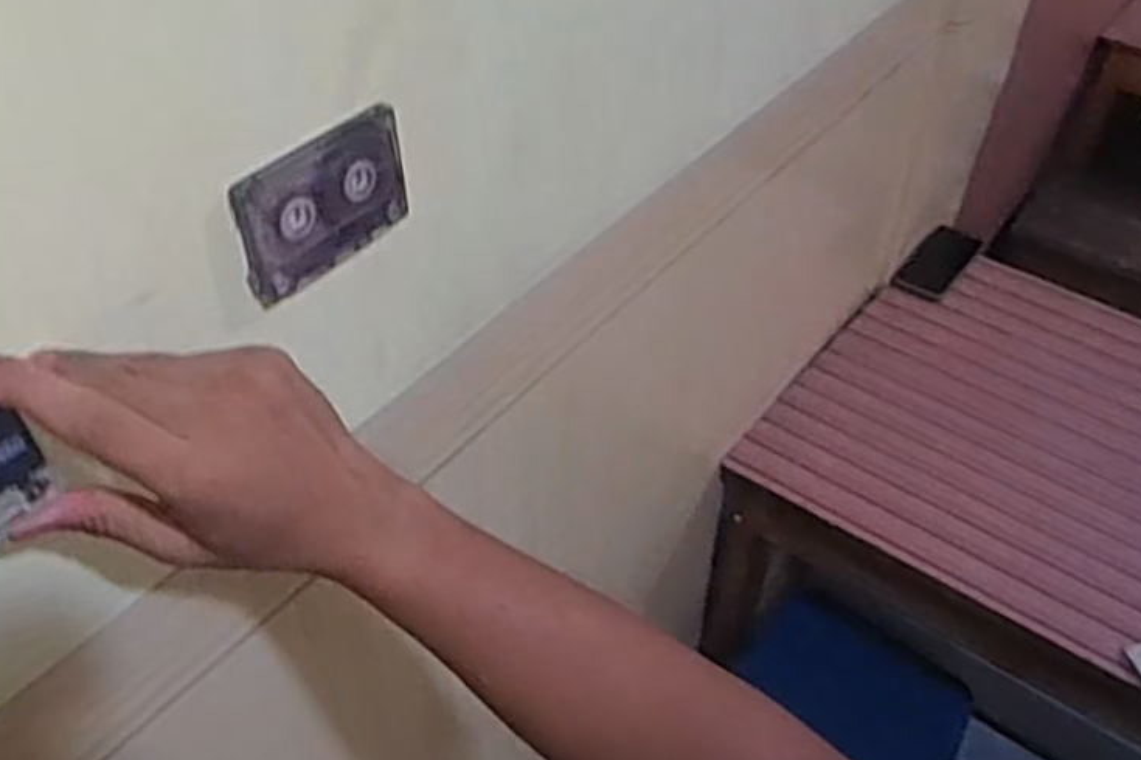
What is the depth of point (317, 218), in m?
0.519
